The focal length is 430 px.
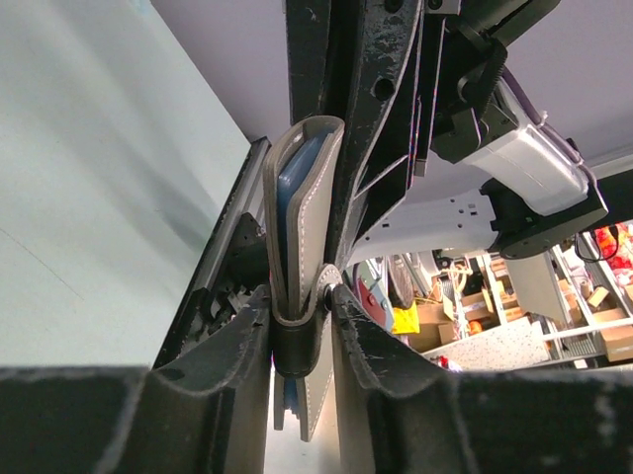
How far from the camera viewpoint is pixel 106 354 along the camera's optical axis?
37.1 centimetres

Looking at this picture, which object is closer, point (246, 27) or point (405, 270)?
point (246, 27)

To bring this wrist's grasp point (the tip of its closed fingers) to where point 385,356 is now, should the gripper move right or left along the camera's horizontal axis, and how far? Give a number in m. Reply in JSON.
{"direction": "right", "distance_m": 0.017}

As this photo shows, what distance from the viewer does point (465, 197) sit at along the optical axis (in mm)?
503

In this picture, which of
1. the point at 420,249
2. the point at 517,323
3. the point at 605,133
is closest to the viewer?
the point at 420,249

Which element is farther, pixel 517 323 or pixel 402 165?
pixel 517 323

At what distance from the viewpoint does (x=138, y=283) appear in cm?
42.9

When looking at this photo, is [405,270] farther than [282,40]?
Yes

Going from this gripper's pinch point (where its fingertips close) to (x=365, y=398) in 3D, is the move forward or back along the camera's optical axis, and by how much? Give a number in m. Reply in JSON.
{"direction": "back", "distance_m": 0.083}

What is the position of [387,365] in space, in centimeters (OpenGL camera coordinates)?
(1.3, -2.4, -7.8)

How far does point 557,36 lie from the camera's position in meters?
0.616

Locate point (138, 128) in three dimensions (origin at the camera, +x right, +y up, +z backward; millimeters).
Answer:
(-211, 129, -501)

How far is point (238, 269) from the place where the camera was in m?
0.554

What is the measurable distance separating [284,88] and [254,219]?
24.6 cm

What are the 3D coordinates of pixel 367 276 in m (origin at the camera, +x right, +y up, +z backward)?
(0.115, -0.092, -0.974)

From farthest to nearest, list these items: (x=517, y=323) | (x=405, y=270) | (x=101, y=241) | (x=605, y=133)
1. (x=517, y=323)
2. (x=405, y=270)
3. (x=605, y=133)
4. (x=101, y=241)

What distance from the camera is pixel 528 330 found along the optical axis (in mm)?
3592

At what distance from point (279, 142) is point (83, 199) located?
336mm

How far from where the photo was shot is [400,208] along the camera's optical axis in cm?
50.9

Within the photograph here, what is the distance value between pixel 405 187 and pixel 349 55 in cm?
7.0

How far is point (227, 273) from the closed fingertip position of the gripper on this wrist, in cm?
41.5

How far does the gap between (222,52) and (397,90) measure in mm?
597

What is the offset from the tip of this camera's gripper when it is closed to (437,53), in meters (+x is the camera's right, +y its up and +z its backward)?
(0.060, 0.104, -0.048)

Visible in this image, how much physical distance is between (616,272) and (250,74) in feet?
13.663

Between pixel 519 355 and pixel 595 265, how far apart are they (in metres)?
1.113

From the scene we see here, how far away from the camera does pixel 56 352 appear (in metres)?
0.333

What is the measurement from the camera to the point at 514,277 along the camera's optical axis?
1.100 metres
